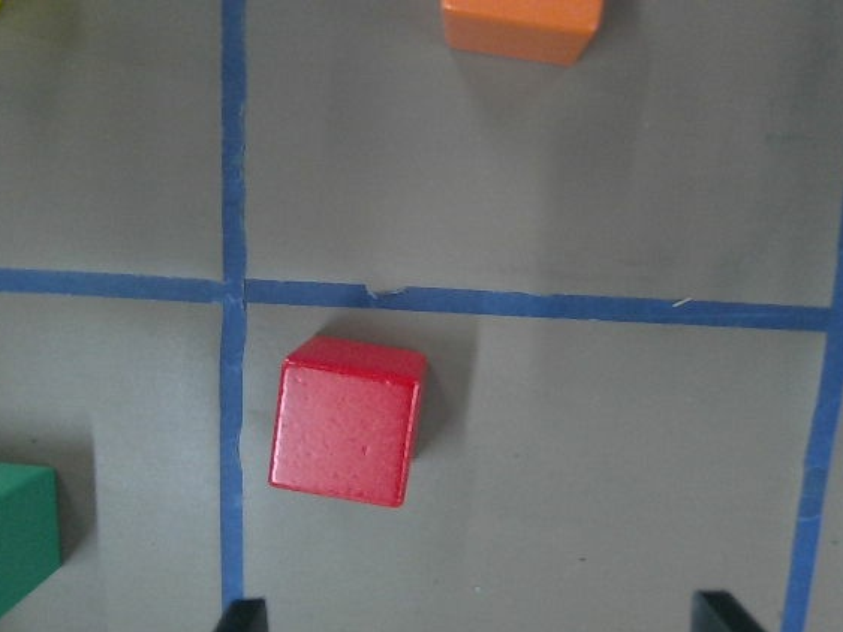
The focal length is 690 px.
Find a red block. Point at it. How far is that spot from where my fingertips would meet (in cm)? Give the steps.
Where the fingertips would meet: pixel (476, 615), depth ≈ 16.0 cm
Red block: pixel (349, 397), depth ≈ 23.3 cm
Forward = object depth − fingertip depth = 23.3 − 16.0 = 7.3 cm
Right of the fingertips ≈ -3.8 cm
Down from the fingertips ≈ -4.6 cm
Total distance = √(forward² + right² + down²) = √(7.3² + (-3.8)² + (-4.6)²) = 9.4 cm
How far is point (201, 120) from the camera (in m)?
0.27
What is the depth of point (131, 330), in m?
0.29
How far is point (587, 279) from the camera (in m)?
0.28
